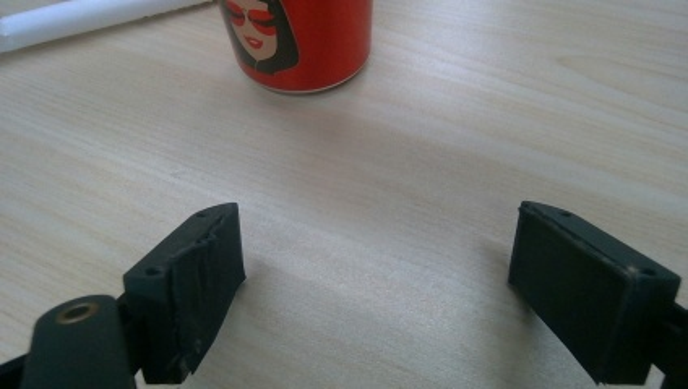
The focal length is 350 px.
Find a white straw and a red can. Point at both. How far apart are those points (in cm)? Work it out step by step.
White straw: at (59, 20), depth ≈ 15.7 cm
Red can: at (299, 39), depth ≈ 11.7 cm
Offset across the image ≈ 11.6 cm
Depth offset = 15.7 - 11.7 = 4.0 cm
Distance = √(offset across the image² + depth offset²) = √(11.6² + 4.0²) = 12.3 cm
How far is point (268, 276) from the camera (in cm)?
10.7
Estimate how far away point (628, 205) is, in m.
0.12
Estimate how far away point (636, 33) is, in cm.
15.8
